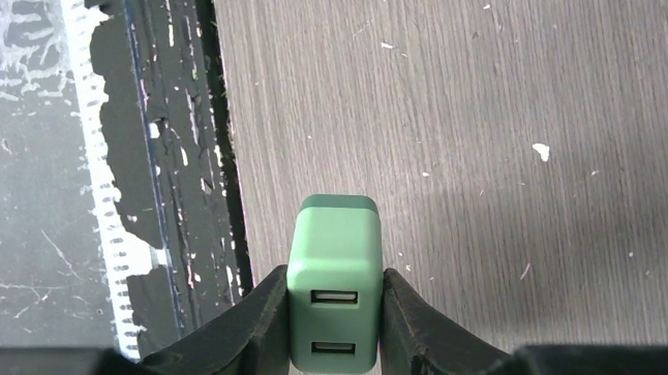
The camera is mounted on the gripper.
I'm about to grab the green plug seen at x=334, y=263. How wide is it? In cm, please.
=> 2.4 centimetres
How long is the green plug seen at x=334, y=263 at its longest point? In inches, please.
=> 2.1 inches
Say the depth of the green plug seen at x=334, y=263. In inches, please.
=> 4.6 inches
